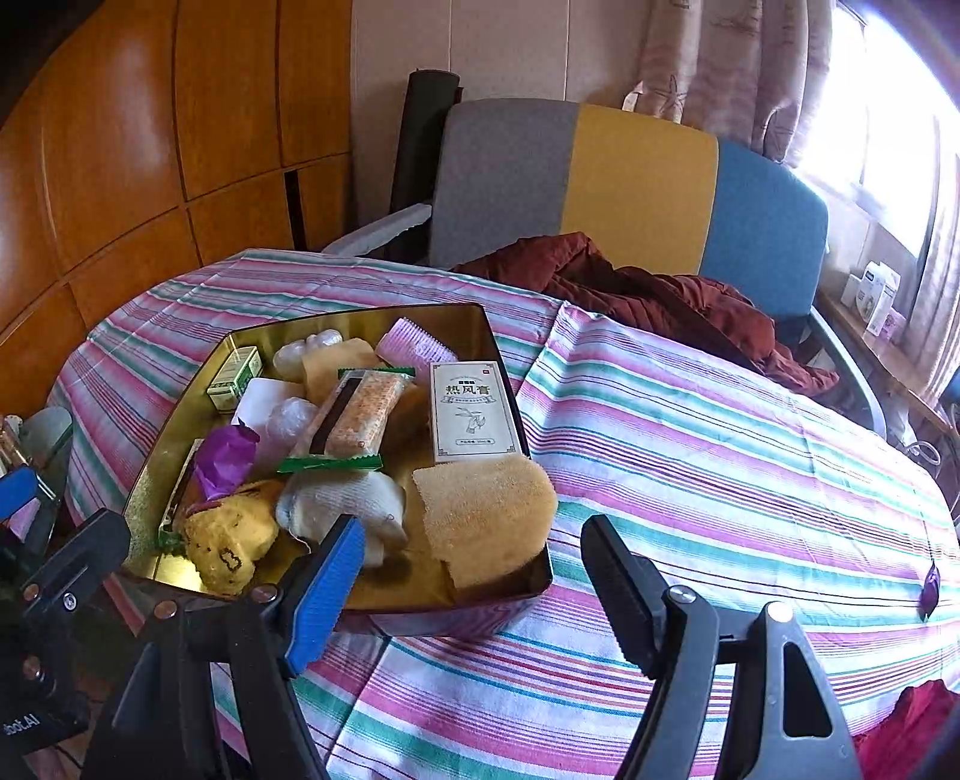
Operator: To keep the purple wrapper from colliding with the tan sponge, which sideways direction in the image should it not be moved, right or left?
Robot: right
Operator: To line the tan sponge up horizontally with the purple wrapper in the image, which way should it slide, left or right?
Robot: left
